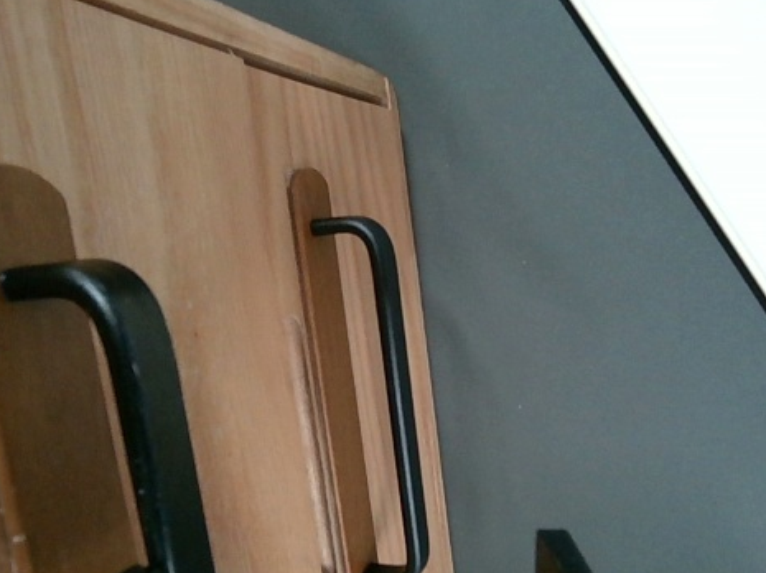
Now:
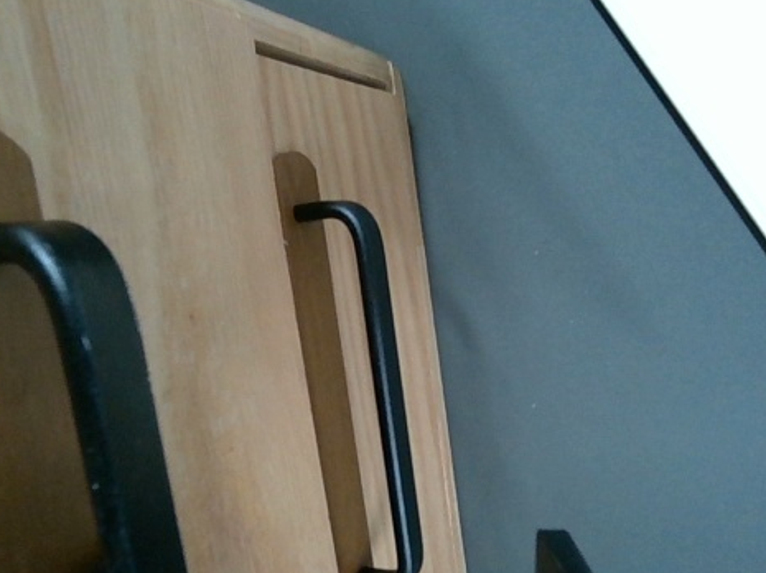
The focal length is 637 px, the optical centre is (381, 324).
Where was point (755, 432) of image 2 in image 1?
[724, 430]
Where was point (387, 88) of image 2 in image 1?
[384, 103]
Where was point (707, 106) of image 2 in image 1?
[684, 131]
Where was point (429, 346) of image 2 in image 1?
[420, 351]
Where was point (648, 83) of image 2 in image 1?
[630, 108]
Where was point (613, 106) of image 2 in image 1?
[598, 128]
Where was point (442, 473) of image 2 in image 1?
[432, 472]
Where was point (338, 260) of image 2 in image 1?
[348, 273]
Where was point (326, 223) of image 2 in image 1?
[338, 237]
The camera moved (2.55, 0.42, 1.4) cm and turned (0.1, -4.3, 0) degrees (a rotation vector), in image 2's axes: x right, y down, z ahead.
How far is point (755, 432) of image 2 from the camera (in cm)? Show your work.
Match in image 1: (724, 430)
Lens distortion: small
Corrected for the turn = (724, 430) rotated by (-0.1, 4.3, 0) degrees = (789, 436)
Disparity in x = 789 - 755 = 34 px
Pixels from centre = 789 - 381 = 408 px
Depth = (focal length * move right - pixels from centre * move ahead) / disparity = (637 * 2.55 - 408 * 1.4) / 34 = (1624.35 - 571.2) / 34 = 1053.15 / 34 = 31.0 cm
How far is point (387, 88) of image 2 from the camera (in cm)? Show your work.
Match in image 1: (384, 103)
Lens distortion: small
Corrected for the turn = (384, 103) rotated by (-0.1, 4.3, 0) degrees = (432, 104)
Disparity in x = 432 - 387 = 45 px
Pixels from centre = 432 - 381 = 51 px
Depth = (focal length * move right - pixels from centre * move ahead) / disparity = (637 * 2.55 - 51 * 1.4) / 45 = (1624.35 - 71.4) / 45 = 1552.95 / 45 = 34.5 cm
